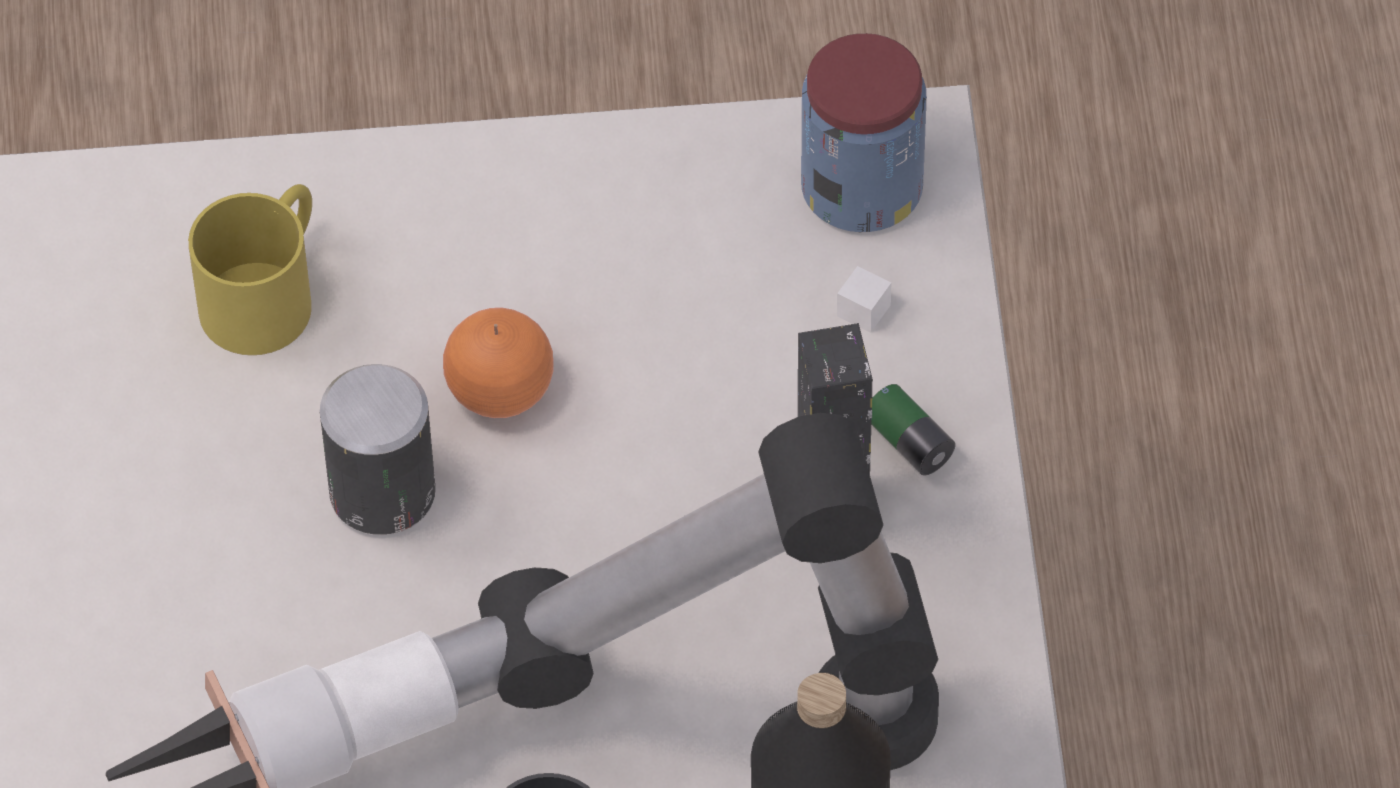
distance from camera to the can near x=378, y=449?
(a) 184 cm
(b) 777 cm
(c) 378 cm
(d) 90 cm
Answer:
c
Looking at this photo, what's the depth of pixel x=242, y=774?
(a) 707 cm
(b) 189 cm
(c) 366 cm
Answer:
c
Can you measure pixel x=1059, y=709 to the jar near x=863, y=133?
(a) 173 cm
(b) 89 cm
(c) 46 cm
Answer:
b
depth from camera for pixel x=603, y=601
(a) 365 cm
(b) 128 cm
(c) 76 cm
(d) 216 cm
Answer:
a
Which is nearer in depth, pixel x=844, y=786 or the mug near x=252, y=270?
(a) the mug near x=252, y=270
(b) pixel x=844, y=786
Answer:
b
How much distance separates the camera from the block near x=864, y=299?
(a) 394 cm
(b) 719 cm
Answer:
a
